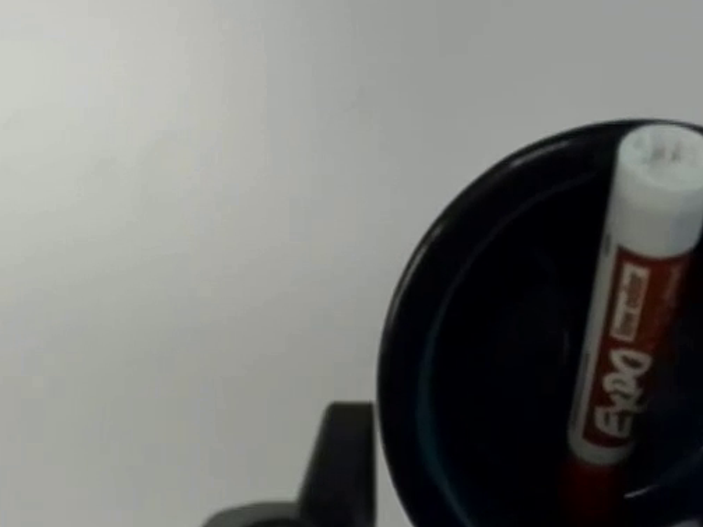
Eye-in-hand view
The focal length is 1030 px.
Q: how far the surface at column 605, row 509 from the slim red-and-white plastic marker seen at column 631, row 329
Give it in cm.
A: 6.0 cm
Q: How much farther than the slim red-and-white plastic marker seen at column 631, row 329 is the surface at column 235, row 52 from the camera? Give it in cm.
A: 11.5 cm
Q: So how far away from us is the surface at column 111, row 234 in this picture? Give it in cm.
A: 30.1 cm
